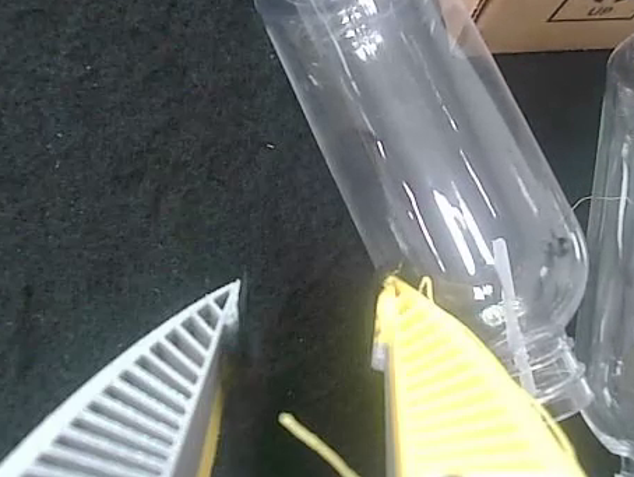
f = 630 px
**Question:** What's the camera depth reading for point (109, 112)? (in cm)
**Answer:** It's roughly 17.5 cm from the lens.

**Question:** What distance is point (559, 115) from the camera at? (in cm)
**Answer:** That's 18.7 cm.

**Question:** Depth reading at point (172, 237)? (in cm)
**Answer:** About 17.1 cm.

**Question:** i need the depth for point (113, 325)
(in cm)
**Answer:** It's roughly 16.5 cm from the lens.

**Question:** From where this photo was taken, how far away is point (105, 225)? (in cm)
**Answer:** About 17.0 cm from the camera.

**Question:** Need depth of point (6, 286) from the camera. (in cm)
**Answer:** 16.4 cm, roughly.

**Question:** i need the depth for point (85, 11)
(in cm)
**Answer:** Looks like 18.3 cm.

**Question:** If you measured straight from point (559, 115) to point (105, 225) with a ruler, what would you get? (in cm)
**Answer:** The distance is about 13.4 cm.

